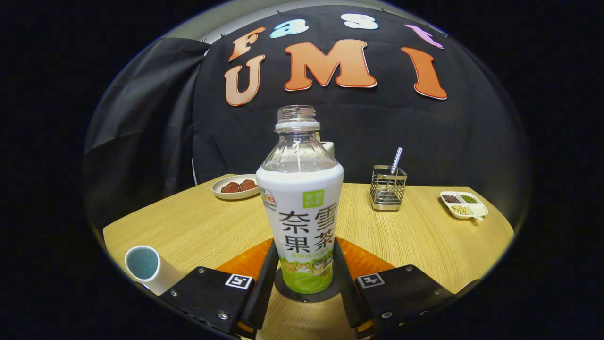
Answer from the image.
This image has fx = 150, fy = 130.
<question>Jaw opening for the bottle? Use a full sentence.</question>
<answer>Width-wise, the bottle comes in at 1.9in.</answer>
